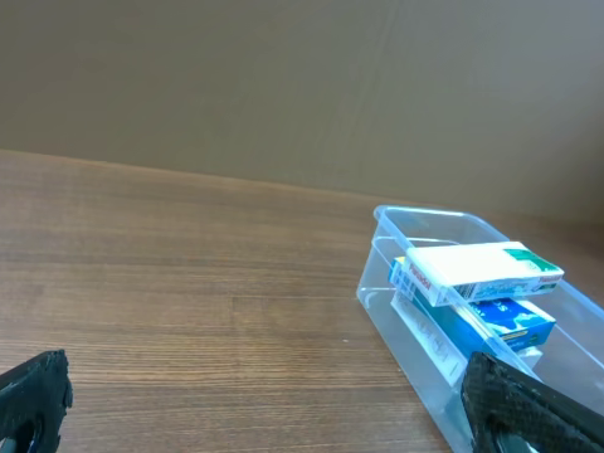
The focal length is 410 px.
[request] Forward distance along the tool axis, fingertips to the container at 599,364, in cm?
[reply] 15.9 centimeters more.
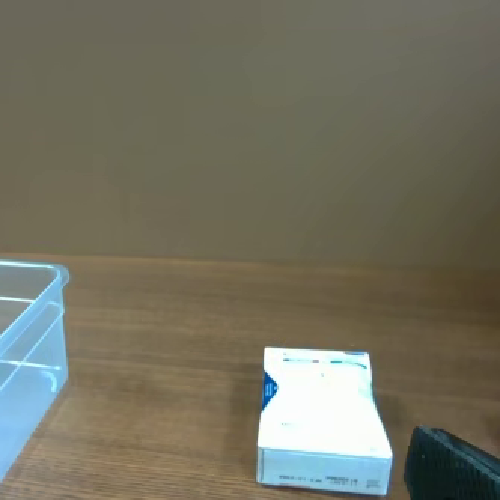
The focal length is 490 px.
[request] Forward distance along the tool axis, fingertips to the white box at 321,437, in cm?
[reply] 15.8 centimeters more.
